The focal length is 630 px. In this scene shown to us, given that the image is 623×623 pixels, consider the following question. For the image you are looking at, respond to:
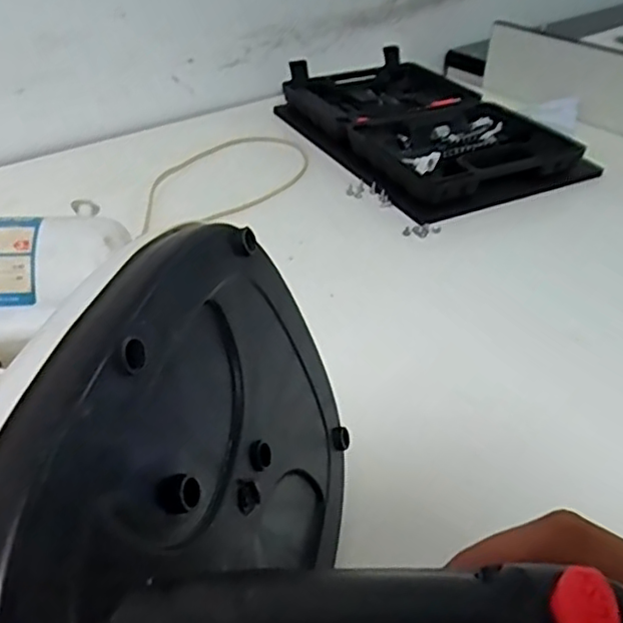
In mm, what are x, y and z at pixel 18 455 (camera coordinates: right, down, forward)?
(-76, 37, 163)

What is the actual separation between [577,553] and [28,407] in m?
0.142

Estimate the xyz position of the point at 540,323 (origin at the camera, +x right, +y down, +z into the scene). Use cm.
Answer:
(40.2, 2.0, 110.8)

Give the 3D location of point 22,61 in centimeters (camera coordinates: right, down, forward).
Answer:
(-31.3, -27.1, 68.4)

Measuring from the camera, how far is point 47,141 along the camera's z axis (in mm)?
737

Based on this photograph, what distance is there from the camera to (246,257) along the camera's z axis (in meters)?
0.278

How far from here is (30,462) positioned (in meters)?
0.161

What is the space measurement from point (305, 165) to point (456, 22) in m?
0.496

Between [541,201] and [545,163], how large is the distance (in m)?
0.042

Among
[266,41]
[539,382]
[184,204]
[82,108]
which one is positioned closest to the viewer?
[184,204]

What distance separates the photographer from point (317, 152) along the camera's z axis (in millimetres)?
750

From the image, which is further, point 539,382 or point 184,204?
point 539,382

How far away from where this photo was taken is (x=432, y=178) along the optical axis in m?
0.627

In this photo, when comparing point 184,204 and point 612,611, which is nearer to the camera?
point 612,611

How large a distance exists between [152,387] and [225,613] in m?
0.095

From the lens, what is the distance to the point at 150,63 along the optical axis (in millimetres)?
753

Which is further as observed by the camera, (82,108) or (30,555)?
(82,108)

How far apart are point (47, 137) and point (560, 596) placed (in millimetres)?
760

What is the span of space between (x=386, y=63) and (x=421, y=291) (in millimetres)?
377

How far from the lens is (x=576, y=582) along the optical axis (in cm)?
10.9

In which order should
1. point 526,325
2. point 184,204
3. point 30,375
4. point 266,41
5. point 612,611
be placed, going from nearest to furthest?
point 612,611, point 30,375, point 184,204, point 266,41, point 526,325

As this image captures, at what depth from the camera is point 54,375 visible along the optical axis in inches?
7.09

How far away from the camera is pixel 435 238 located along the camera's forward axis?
61.0 centimetres
